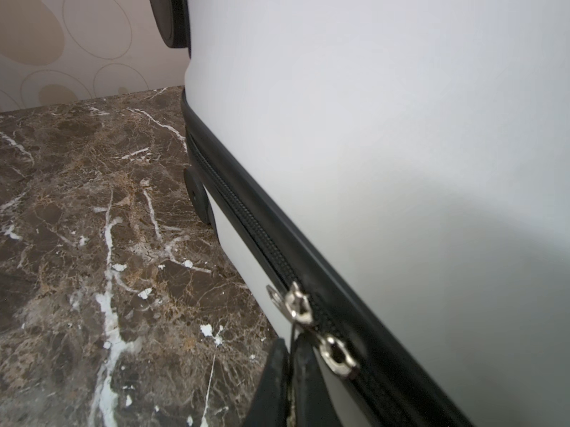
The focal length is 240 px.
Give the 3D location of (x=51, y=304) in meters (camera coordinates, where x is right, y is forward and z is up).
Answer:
(-0.185, 0.194, -0.067)

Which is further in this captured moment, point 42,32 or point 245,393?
point 42,32

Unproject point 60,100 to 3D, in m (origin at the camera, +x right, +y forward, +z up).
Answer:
(-0.441, 0.480, 0.207)

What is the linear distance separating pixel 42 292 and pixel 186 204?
5.33 inches

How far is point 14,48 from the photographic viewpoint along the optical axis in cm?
41.3

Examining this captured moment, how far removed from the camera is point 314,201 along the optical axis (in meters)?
0.074

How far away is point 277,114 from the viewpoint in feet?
0.265

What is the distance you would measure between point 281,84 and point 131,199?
0.271 meters

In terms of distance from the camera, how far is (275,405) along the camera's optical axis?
60mm

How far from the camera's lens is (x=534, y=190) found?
0.038 m

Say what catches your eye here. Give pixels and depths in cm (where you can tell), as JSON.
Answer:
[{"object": "black wheel", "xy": [198, 200]}, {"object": "brown veined marble-look tabletop", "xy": [61, 221], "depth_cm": 25.2}, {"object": "zippers", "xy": [246, 217], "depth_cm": 10.5}, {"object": "suitcase", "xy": [412, 148], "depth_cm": 4.9}]

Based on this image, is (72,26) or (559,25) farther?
(72,26)

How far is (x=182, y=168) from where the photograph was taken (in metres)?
0.327

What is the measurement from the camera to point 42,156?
1.064ft

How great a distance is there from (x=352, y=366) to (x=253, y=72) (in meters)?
0.095

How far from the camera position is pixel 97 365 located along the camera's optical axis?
0.552 feet

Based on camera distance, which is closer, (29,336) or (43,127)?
(29,336)

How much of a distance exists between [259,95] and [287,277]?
6.3 centimetres
